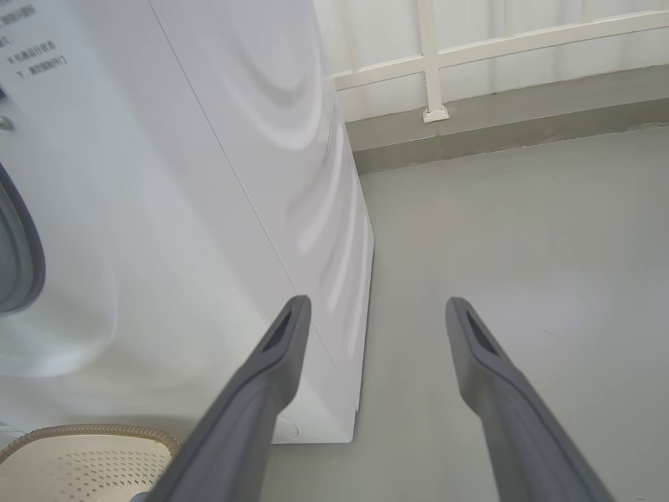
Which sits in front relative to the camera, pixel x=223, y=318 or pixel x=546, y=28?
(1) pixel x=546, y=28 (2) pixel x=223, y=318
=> 2
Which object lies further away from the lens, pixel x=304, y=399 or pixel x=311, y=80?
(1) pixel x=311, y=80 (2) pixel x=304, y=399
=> 1
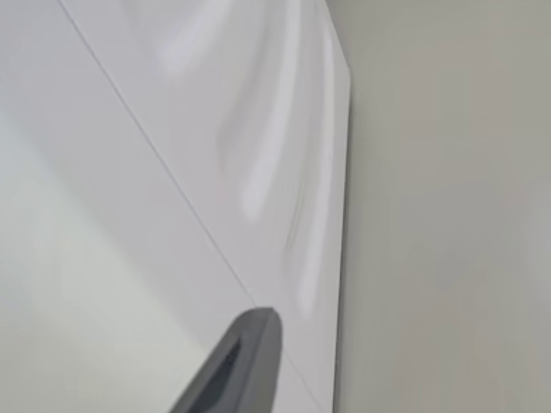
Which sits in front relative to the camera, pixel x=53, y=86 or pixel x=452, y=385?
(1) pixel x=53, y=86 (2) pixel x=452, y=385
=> 1
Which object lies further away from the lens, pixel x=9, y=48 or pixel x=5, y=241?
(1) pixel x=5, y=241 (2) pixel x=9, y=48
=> 1
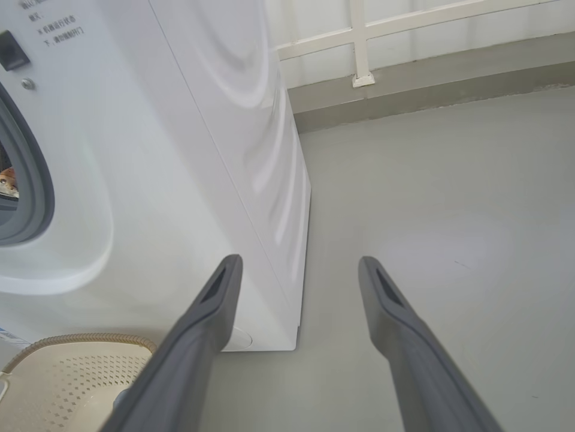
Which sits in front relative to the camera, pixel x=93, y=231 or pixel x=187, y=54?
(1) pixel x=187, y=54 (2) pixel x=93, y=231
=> 1
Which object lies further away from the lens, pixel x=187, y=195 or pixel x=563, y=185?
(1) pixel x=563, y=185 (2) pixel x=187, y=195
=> 1
